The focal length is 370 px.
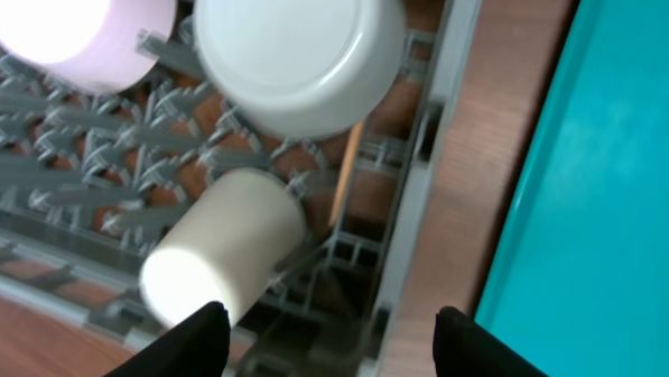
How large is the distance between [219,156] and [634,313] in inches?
11.69

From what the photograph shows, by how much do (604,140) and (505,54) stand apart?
83 millimetres

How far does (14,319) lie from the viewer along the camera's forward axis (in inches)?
13.80

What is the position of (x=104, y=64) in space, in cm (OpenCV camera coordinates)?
(-14.6, -7.8, 22.9)

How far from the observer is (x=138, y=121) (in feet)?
0.963

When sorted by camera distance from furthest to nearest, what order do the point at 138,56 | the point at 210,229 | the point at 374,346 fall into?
1. the point at 138,56
2. the point at 210,229
3. the point at 374,346

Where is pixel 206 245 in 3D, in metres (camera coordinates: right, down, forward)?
(-0.069, 0.031, 0.196)

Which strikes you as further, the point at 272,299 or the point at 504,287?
the point at 272,299

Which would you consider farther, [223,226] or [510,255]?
[510,255]

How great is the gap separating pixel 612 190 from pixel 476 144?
0.289 feet

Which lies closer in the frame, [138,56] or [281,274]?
[281,274]

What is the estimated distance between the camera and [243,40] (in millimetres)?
180

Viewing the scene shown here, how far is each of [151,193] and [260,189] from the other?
0.394ft

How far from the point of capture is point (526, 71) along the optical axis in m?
0.241

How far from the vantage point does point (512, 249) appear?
245 mm

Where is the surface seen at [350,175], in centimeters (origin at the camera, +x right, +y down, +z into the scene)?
(1.1, -0.9, 25.1)

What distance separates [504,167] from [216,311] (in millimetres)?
219

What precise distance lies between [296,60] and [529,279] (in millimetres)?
206

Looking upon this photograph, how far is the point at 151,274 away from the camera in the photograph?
18.6cm

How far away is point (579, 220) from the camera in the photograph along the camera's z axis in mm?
236

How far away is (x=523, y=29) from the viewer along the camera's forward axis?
24.0 centimetres

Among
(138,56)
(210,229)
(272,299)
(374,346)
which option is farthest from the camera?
(272,299)

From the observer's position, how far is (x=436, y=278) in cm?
26.1
